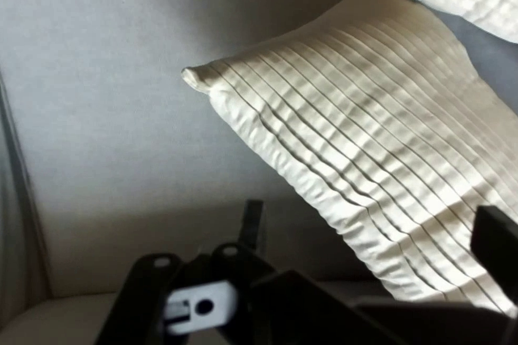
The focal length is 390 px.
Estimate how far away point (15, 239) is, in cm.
45.4
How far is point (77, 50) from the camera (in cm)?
46.7
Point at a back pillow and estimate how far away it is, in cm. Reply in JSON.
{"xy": [360, 128], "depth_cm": 31.4}
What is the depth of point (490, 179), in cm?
30.9
